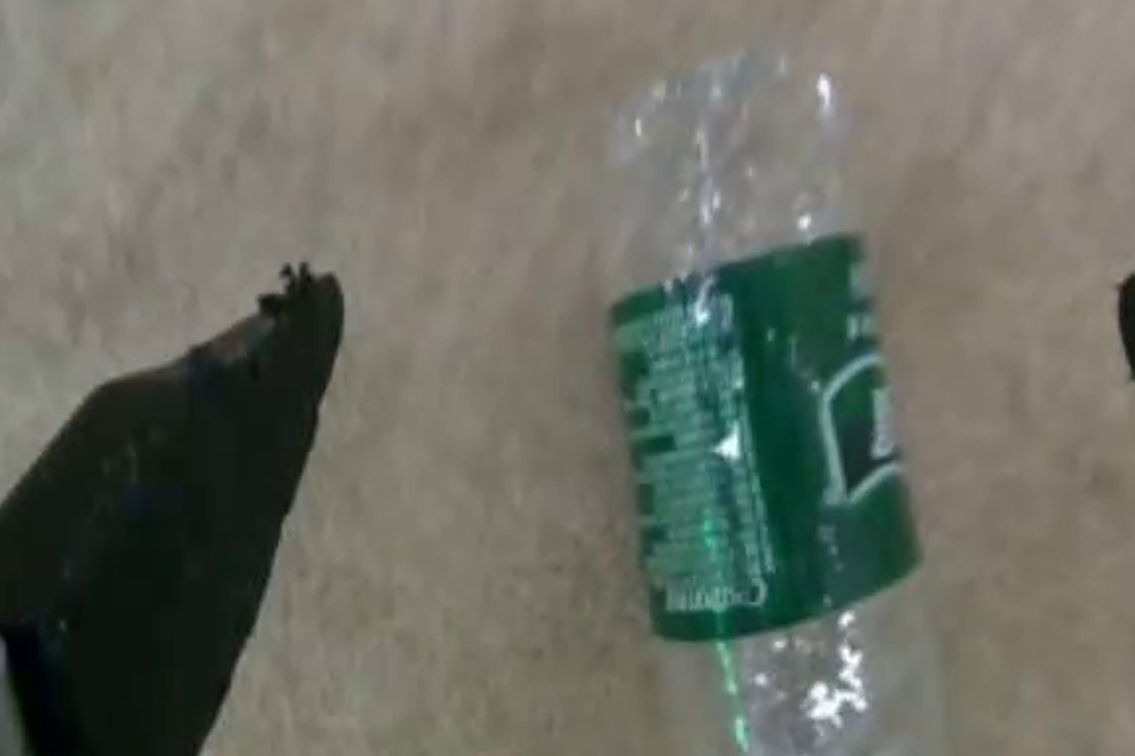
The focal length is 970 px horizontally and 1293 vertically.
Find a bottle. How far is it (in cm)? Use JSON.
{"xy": [778, 553], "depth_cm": 18.4}
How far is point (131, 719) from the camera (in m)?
0.08
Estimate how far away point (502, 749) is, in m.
0.23
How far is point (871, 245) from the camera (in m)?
0.25
